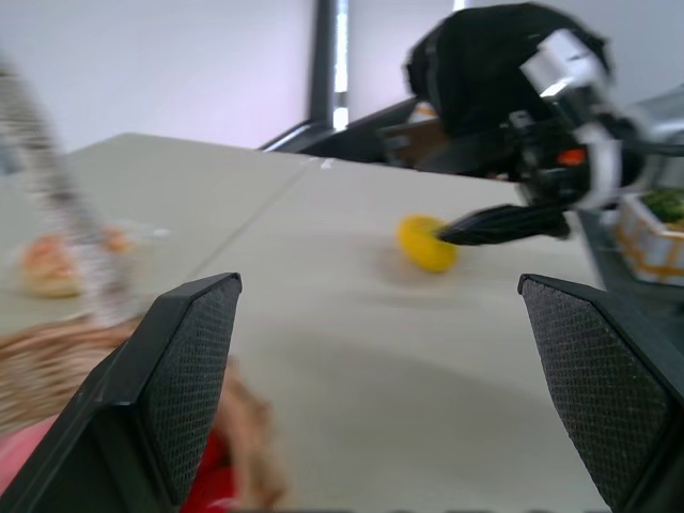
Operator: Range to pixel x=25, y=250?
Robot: 384 mm.
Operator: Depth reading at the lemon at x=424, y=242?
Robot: 397 mm.
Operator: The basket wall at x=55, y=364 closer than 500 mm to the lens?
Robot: Yes.
